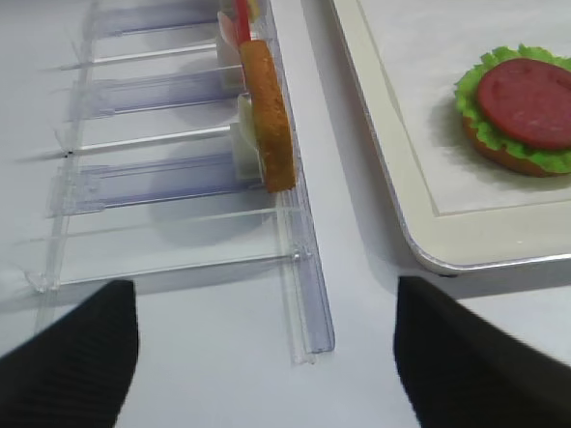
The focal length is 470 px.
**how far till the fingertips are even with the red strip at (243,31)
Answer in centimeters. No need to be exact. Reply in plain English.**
The forward offset of the red strip at (243,31) from the gripper's fingertips along the gripper's axis is 31 centimeters.

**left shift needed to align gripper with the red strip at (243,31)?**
yep

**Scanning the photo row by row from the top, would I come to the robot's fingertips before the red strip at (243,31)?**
Nope.

